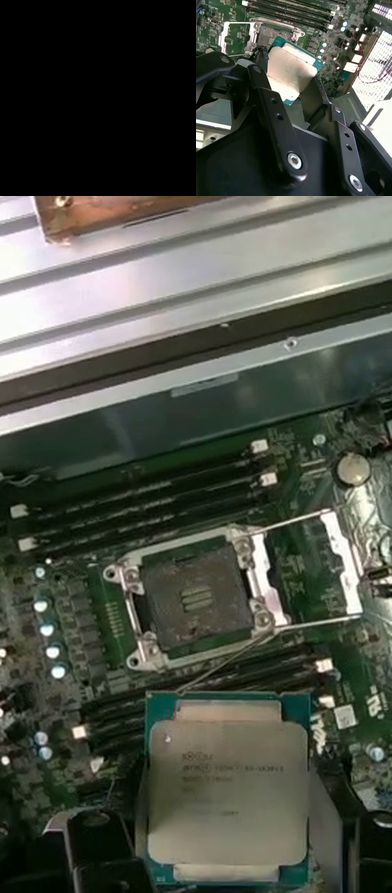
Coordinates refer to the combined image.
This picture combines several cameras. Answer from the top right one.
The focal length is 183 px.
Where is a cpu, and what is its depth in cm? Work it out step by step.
Position in the image: (291, 72)
Edge pixels: (268, 58), (307, 84)
Apparent size = √((307 − 268)² + (84 − 58)²) = 47 px
True size ≈ 4.0 cm
Distance = focal length × true size / apparent size = 183 × 4.0 / 47 = 15.6 cm
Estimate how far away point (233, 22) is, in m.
0.32
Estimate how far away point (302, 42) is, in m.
0.34
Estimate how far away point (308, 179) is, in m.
0.07
